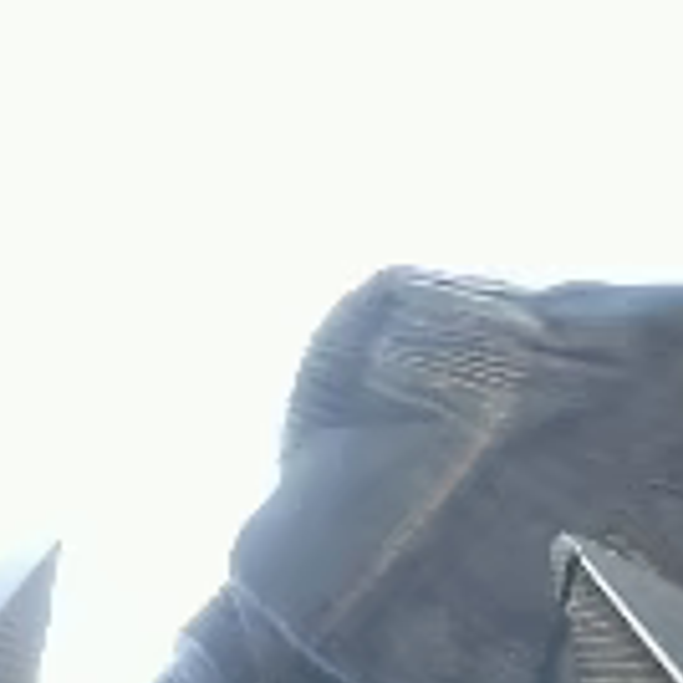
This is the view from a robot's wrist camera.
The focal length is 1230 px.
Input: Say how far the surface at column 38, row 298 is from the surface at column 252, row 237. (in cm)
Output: 6.7
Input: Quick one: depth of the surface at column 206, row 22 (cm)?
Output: 38.4
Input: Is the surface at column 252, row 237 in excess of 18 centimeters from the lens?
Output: Yes.
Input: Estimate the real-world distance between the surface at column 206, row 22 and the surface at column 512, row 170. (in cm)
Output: 10.7
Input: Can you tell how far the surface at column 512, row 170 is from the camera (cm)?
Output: 39.2
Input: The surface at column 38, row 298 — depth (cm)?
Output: 36.6
